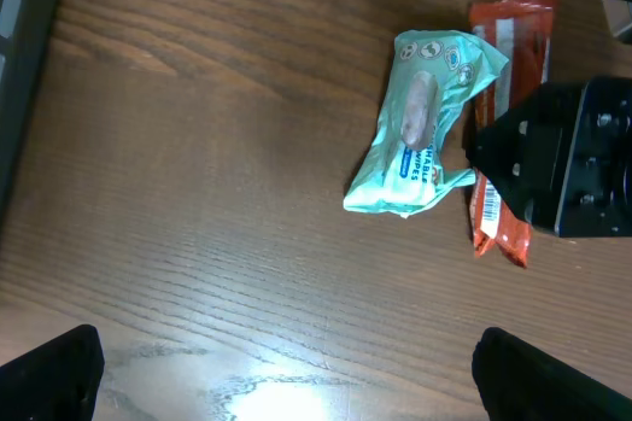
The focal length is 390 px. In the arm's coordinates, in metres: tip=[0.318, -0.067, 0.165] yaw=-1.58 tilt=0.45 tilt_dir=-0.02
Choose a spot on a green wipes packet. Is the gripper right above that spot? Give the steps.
Green wipes packet: pixel (446, 65)
Going straight down, the gripper lands at: (281, 257)
Offset right in the image ≈ 0.093 m
Offset up in the image ≈ 0.117 m
Image right, in the arm's axes = (cos(yaw), sin(yaw)) = (cos(-1.58), sin(-1.58)) = (-0.009, -1.000)
Image up, in the arm's axes = (-sin(yaw), cos(yaw)) = (1.000, -0.009)
Move = offset right * image right + offset up * image up = 0.093 * (-0.009, -1.000) + 0.117 * (1.000, -0.009) = (0.116, -0.094) m
Goal = tip + move = (0.318, -0.067) + (0.116, -0.094) = (0.434, -0.161) m
Length of the move = sqrt(0.116^2 + (-0.094)^2) = 0.149 m
Lined up (within 0.02 m)? 0.149 >= 0.02, so no
